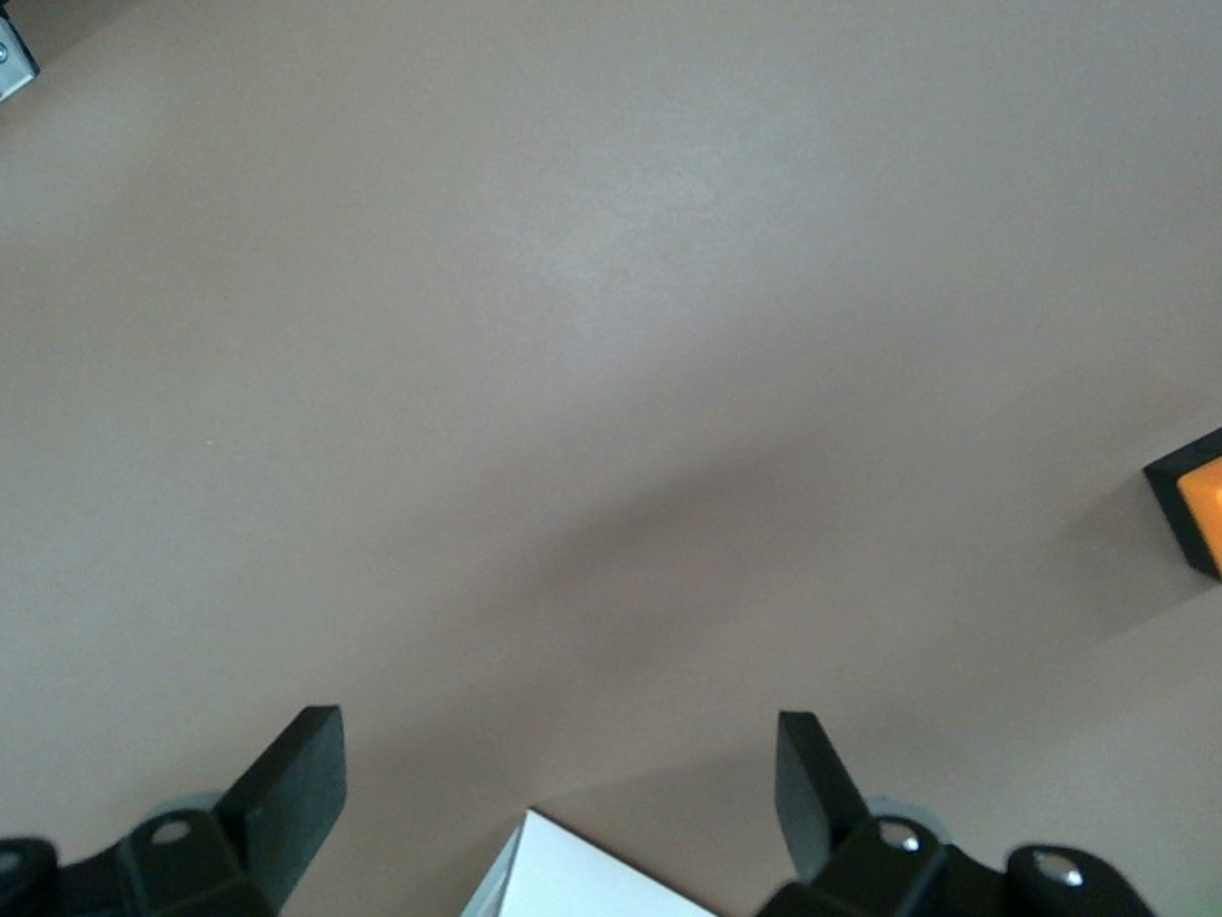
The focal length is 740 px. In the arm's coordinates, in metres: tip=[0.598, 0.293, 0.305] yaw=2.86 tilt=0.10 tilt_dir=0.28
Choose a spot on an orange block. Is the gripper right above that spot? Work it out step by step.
Orange block: at (1196, 501)
Going straight down, the gripper lands at: (634, 474)
Offset right in the picture ≈ 0.320 m
Offset up in the picture ≈ -0.011 m
Picture right, in the arm's axes = (cos(yaw), sin(yaw)) = (cos(2.86), sin(2.86)) = (-0.961, 0.278)
Picture up, in the arm's axes = (-sin(yaw), cos(yaw)) = (-0.278, -0.961)
Move = offset right × picture right + offset up × picture up = 0.320 × (-0.961, 0.278) + (-0.011) × (-0.278, -0.961) = (-0.304, 0.100) m
Target = tip + move = (0.598, 0.293) + (-0.304, 0.100) = (0.294, 0.393) m
Distance to move = √((-0.304)² + 0.100²) = 0.320 m
Lined up (within 0.02 m)? 0.320 ≥ 0.02, so no
